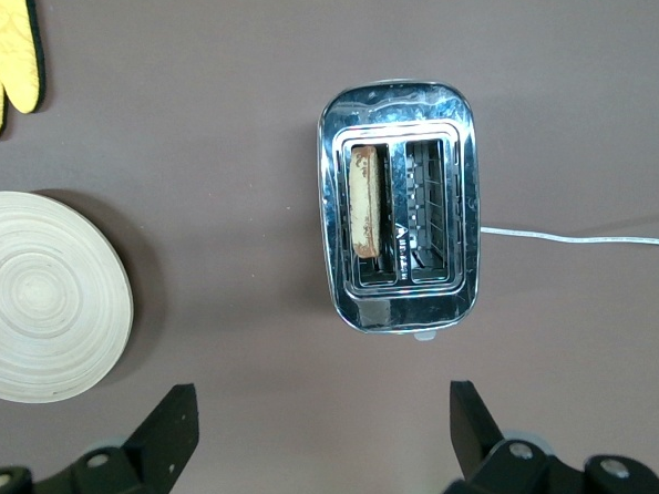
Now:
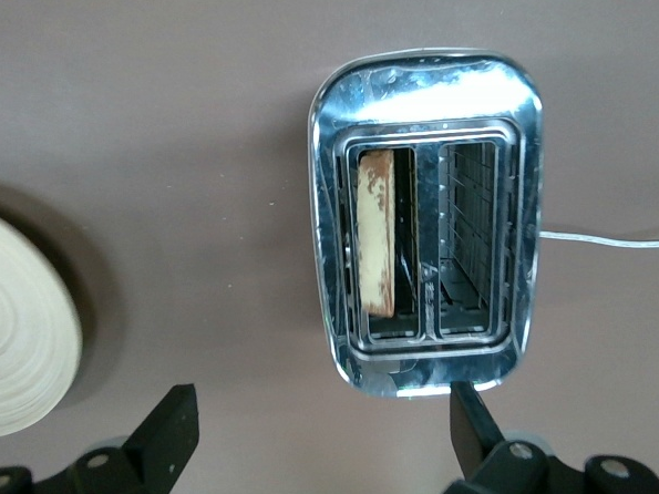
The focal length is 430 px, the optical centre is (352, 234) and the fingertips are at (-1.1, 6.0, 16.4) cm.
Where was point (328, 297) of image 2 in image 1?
[329, 250]
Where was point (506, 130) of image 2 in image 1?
[450, 130]
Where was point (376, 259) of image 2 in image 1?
[361, 209]
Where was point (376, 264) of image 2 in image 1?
[361, 213]
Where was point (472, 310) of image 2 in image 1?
[437, 269]
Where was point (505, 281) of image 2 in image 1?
[458, 241]
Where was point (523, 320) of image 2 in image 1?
[473, 270]
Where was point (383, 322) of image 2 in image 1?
[371, 277]
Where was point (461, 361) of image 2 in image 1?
[428, 302]
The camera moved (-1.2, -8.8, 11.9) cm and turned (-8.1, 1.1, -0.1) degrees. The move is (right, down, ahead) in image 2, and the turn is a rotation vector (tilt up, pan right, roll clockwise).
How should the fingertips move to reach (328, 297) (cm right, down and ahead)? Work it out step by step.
Match in image 1: (329, 250)
Lens distortion: small
Corrected for the turn = (329, 250) rotated by (8.1, -1.1, 0.1) degrees = (321, 189)
Shift in y = 189 - 297 = -108 px
Pixels from centre = 189 - 234 = -45 px
Depth = (focal length · move down - pixels from centre · move ahead) / shift = (430 · (-8.8) - (-45) · 11.9) / (-108) = (-3784 - (-535.5)) / (-108) = -3248.5 / (-108) = 30.1 cm
Right of the camera = (x - centre x) · depth / focal length = (328 - 352) · 30.1 / 430 = -1.7 cm
Down from the camera = (y - centre y) · depth / focal length = (297 - 234) · 30.1 / 430 = 4.4 cm
Offset = (right, down, depth) - fingertips = (-1.7, 4.4, 30.1) - (-1.1, 6.0, 16.4) = (-0.6, -1.6, 13.7) cm
Would closing now pinch that exact spot? no
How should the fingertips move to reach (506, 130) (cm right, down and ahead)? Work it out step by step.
Match in image 1: (450, 130)
Lens distortion: small
Corrected for the turn = (450, 130) rotated by (8.1, -1.1, 0.1) degrees = (446, 64)
Shift in y = 64 - 130 = -66 px
Pixels from centre = 64 - 234 = -170 px
Depth = (focal length · move down - pixels from centre · move ahead) / shift = (430 · (-8.8) - (-170) · 11.9) / (-66) = (-3784 - (-2023)) / (-66) = -1761 / (-66) = 26.7 cm
Right of the camera = (x - centre x) · depth / focal length = (506 - 352) · 26.7 / 430 = 9.6 cm
Down from the camera = (y - centre y) · depth / focal length = (130 - 234) · 26.7 / 430 = -6.5 cm
Offset = (right, down, depth) - fingertips = (9.6, -6.5, 26.7) - (-1.1, 6.0, 16.4) = (10.7, -12.5, 10.3) cm
Would closing now pinch that exact spot? no
